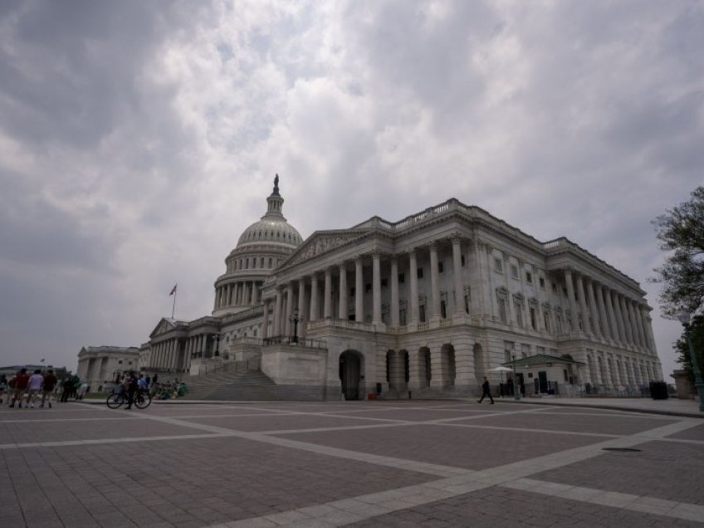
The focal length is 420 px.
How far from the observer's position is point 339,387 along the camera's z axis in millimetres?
41301

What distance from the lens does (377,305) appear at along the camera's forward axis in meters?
48.2

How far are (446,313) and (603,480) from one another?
134ft

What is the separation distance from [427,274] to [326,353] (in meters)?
16.5

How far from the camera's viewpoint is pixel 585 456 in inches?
354

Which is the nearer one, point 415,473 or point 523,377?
point 415,473

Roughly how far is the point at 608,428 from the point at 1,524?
1631 centimetres

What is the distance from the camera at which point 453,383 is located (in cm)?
4221

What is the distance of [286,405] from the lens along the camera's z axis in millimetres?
28491

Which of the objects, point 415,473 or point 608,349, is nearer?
point 415,473

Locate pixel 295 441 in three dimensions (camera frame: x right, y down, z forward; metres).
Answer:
(-1.46, 4.57, 10.87)

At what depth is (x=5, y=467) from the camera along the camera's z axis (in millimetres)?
7102

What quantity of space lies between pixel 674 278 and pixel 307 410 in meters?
26.1

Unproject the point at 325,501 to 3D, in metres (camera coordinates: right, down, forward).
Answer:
(-0.34, 3.05, 5.40)

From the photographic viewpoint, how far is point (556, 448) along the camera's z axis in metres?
10.00

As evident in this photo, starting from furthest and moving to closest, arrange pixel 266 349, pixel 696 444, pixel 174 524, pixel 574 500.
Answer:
pixel 266 349 → pixel 696 444 → pixel 574 500 → pixel 174 524

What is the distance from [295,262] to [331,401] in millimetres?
26480

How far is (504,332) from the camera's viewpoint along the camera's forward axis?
44.5 metres

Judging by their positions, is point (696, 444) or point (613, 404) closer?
point (696, 444)

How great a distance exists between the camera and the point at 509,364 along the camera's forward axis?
3980 centimetres

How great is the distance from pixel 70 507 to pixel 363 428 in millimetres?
10098

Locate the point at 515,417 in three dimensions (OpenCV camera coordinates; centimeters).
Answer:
(749, 705, 1938)

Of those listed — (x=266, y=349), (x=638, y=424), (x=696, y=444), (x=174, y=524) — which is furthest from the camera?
(x=266, y=349)
